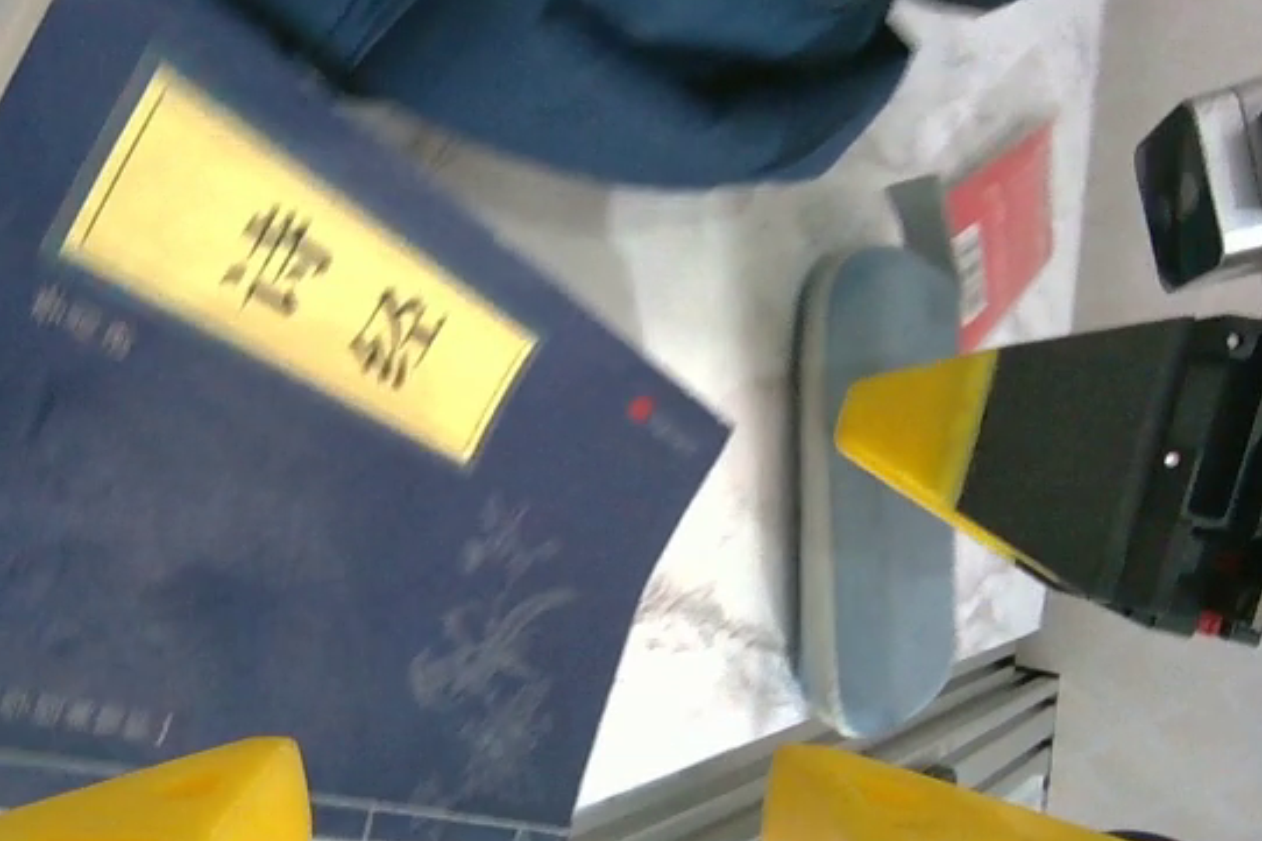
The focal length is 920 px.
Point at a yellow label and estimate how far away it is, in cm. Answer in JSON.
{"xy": [303, 269], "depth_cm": 16.0}
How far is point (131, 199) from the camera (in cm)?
13.8
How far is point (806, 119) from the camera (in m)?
0.199
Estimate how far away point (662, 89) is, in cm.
16.5
